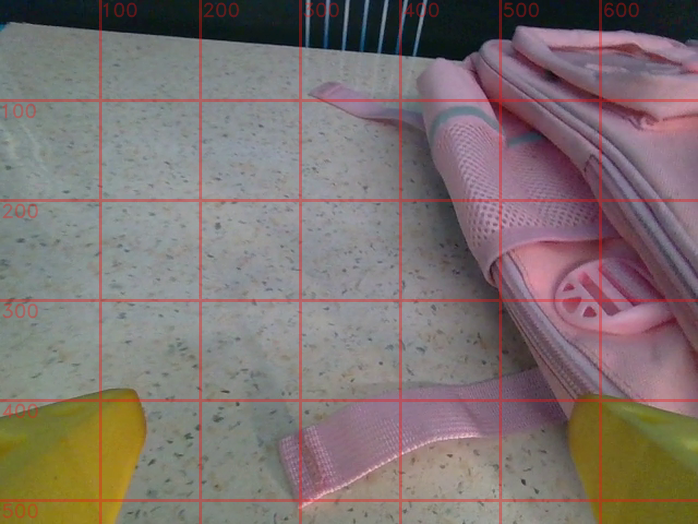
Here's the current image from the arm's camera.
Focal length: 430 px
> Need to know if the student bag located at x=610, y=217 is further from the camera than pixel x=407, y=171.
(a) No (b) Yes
(a) No
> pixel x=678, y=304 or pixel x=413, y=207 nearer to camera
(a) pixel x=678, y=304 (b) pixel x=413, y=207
(a) pixel x=678, y=304
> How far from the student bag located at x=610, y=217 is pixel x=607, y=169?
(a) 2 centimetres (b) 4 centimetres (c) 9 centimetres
(a) 2 centimetres
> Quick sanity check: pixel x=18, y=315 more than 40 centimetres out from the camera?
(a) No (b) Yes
(a) No
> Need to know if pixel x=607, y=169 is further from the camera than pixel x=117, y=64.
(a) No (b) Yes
(a) No
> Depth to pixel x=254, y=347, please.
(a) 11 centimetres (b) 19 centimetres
(b) 19 centimetres
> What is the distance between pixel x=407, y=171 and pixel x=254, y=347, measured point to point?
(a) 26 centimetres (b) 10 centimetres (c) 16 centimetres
(c) 16 centimetres
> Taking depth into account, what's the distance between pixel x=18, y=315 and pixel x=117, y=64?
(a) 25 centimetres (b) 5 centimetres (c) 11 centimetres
(a) 25 centimetres
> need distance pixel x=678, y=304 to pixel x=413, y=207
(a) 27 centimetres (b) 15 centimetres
(b) 15 centimetres
